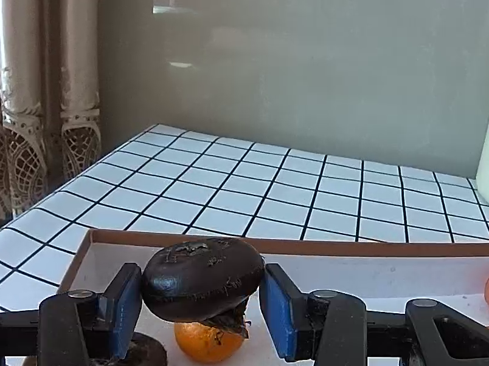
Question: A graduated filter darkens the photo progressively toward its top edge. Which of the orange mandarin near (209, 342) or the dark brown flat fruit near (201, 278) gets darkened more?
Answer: the dark brown flat fruit

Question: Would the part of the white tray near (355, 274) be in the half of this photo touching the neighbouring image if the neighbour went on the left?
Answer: no

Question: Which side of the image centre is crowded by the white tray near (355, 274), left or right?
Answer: right

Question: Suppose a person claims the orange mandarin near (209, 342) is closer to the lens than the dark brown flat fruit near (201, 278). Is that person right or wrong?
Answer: wrong

